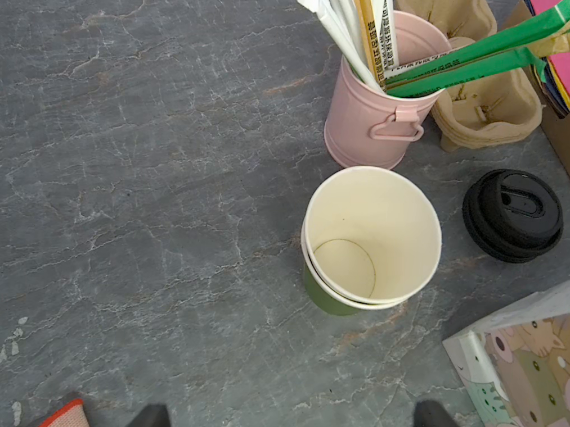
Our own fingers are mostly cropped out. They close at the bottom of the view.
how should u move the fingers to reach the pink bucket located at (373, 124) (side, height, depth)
80 millimeters right, 2 millimeters up, 267 millimeters forward

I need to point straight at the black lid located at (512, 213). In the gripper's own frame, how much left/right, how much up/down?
217 millimeters right, 75 millimeters down

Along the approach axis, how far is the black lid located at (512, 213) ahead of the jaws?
roughly 257 millimeters

